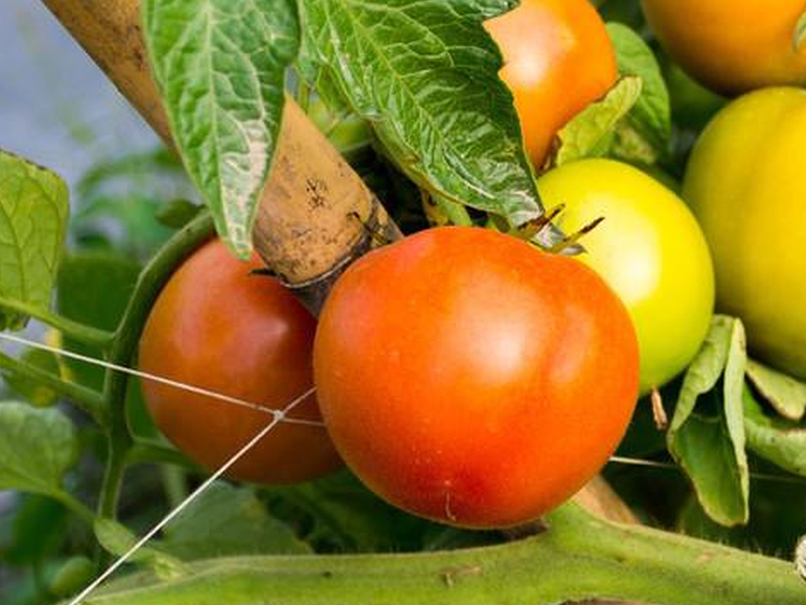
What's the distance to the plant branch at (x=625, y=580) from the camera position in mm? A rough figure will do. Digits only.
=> 620
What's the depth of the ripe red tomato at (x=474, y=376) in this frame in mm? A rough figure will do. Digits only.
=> 560
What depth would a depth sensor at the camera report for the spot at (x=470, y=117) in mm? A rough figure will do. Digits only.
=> 556
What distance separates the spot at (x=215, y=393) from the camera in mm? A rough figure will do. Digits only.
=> 610
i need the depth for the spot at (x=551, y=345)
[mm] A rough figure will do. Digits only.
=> 568
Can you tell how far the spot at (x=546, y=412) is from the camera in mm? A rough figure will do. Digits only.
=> 566
